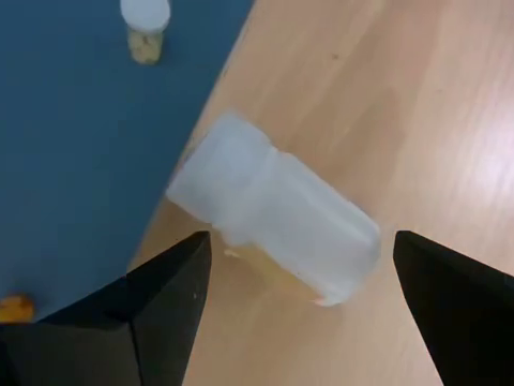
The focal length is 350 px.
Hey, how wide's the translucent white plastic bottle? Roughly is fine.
3 cm
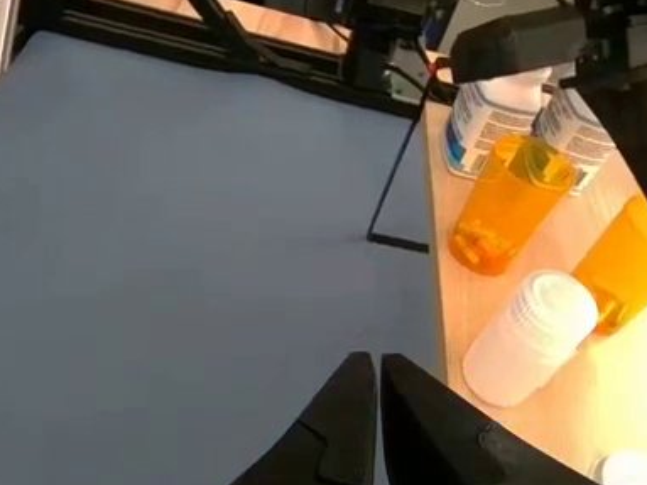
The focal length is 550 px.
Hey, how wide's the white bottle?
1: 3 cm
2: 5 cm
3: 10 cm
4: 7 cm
1
